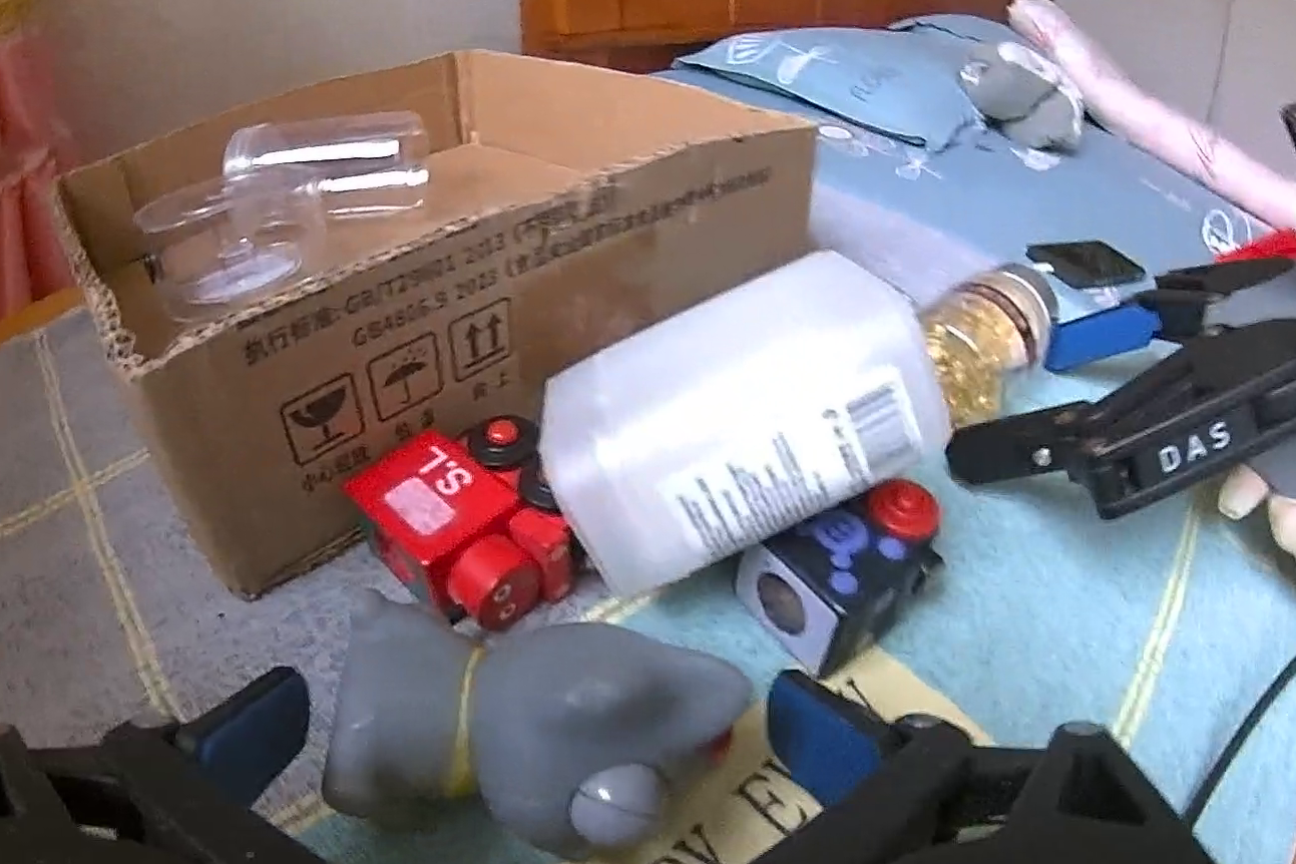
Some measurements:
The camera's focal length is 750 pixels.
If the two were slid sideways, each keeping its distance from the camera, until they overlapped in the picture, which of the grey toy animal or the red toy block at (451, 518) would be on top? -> the grey toy animal
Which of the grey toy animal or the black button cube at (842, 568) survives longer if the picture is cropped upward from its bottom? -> the black button cube
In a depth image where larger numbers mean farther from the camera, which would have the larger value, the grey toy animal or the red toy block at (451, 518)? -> the red toy block
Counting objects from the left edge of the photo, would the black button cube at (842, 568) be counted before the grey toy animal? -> no
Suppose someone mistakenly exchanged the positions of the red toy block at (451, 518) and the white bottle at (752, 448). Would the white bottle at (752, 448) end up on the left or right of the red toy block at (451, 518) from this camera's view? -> left
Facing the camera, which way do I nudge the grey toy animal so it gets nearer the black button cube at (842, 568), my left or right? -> left
